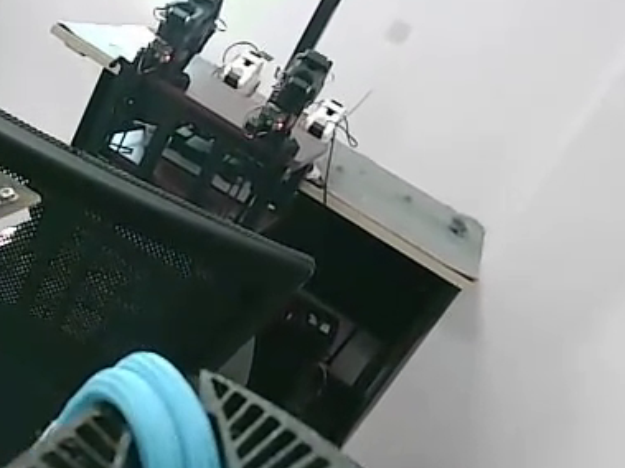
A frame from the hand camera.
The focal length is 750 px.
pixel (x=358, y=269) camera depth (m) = 1.77
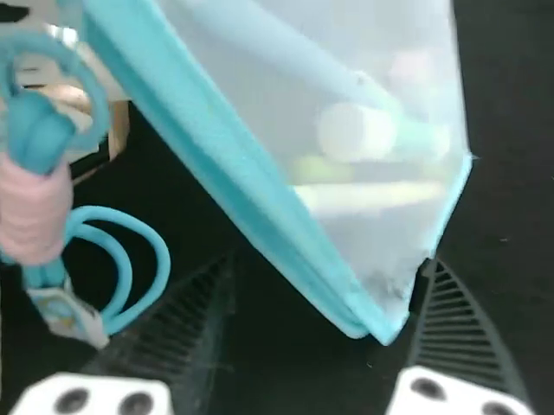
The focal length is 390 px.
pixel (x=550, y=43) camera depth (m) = 0.32
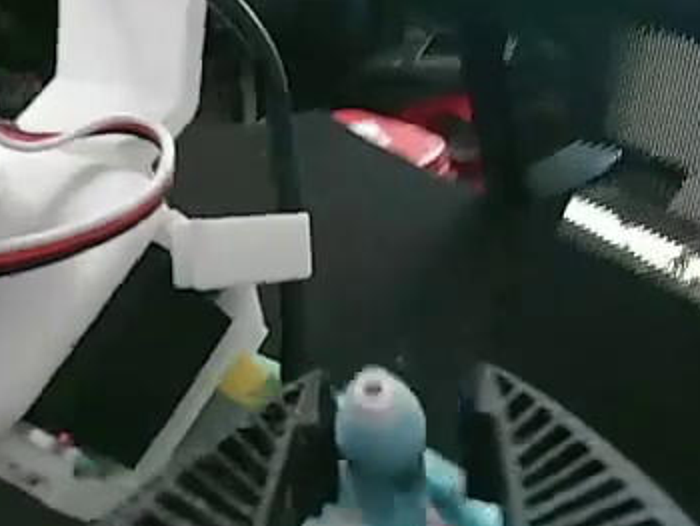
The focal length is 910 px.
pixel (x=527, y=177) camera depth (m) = 0.59
